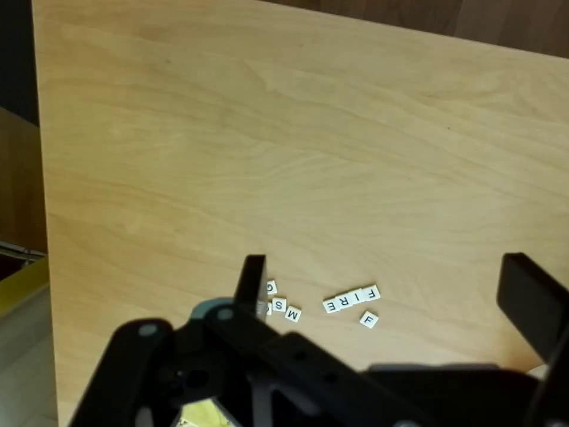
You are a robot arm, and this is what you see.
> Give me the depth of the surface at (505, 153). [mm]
about 458 millimetres
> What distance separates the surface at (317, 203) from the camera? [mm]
about 532 millimetres
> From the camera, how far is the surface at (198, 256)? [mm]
about 600 millimetres
